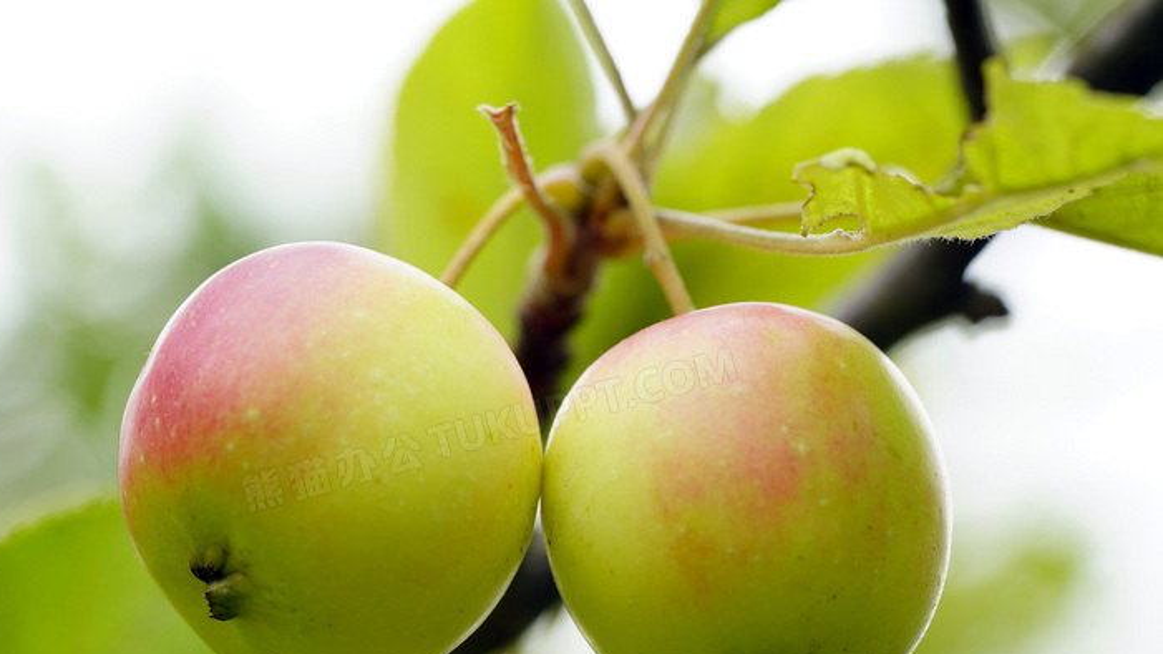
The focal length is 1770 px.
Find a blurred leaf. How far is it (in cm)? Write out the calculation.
Location: (762, 176)
Edge pixels: (573, 332), (948, 63)
Apparent size = √((948 - 573)² + (332 - 63)²) = 462 px
True size ≈ 6.9 cm
Depth = focal length · true size / apparent size = 1770 · 6.9 / 462 = 26.4 cm
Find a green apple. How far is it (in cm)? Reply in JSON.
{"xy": [749, 517], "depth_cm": 17.0}
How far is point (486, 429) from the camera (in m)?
0.178
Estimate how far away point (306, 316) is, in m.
0.177
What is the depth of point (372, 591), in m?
0.173
